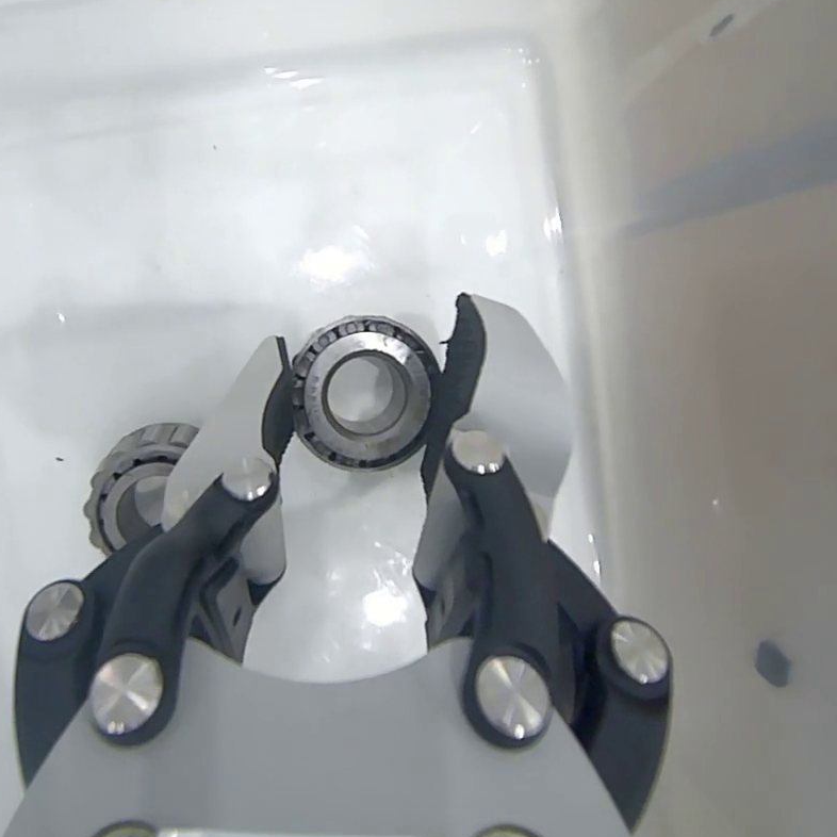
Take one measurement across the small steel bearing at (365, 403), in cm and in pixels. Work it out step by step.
Real size ≈ 3.5 cm
Endpoints: (365, 316), (365, 469)
Size in the image = 469 − 316 = 153 px
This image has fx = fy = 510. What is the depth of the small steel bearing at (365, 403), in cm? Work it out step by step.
Depth = focal length × real size / size in the image = 510 × 3.5 / 153 = 11.7 cm
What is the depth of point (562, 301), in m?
0.14
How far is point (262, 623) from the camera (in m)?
0.14
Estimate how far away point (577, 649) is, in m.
0.07
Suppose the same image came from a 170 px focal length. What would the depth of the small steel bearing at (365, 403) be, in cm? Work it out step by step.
Depth = focal length × real size / size in the image = 170 × 3.5 / 153 = 3.9 cm
